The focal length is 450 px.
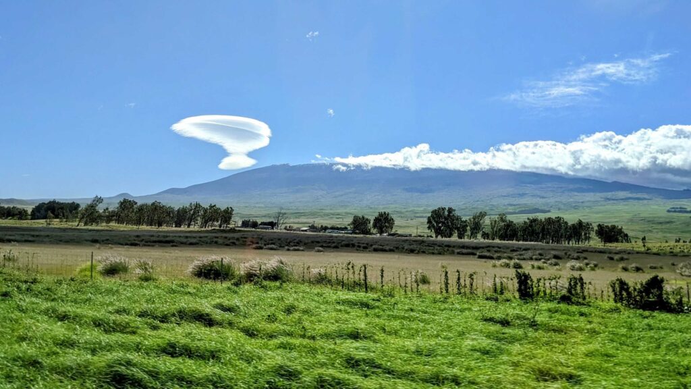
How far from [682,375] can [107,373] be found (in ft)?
28.8

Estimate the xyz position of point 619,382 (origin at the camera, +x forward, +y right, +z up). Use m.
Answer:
(6.77, 4.10, -2.81)

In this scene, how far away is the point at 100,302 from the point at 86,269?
12.3m

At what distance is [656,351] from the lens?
861cm

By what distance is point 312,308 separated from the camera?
1159 cm

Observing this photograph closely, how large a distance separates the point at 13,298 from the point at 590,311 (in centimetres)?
1525

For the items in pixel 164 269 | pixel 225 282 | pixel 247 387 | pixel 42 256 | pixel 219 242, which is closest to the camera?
pixel 247 387

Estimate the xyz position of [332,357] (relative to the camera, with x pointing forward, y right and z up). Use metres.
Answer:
(7.44, -0.22, -2.68)

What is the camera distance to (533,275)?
3366 centimetres

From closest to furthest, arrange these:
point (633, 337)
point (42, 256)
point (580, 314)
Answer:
1. point (633, 337)
2. point (580, 314)
3. point (42, 256)

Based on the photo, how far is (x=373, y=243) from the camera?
74500 mm

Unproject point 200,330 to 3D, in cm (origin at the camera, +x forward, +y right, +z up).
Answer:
(886, -285, -266)

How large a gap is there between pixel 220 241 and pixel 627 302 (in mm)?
54493

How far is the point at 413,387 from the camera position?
20.8 ft

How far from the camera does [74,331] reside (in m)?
8.38

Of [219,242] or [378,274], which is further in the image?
[219,242]

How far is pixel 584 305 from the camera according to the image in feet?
44.8

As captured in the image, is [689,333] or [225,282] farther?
[225,282]

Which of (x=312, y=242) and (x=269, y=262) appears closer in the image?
(x=269, y=262)

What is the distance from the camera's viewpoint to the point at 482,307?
508 inches

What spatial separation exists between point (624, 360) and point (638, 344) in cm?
174

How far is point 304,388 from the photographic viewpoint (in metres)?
6.14

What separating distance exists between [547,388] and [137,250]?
1689 inches
